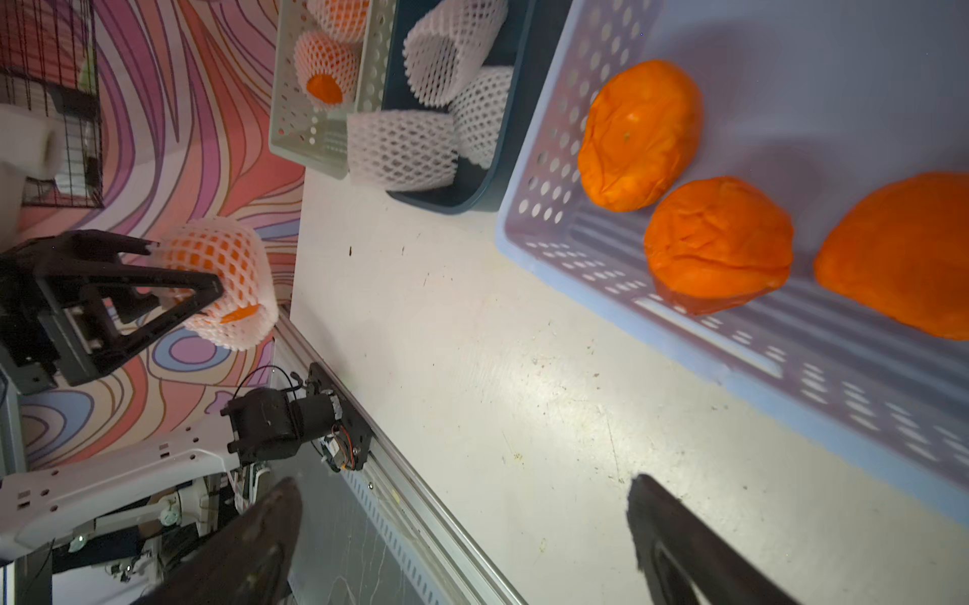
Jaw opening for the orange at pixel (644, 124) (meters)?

roughly 0.064 metres

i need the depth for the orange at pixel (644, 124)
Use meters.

The camera is 0.192 metres from the orange at pixel (644, 124).

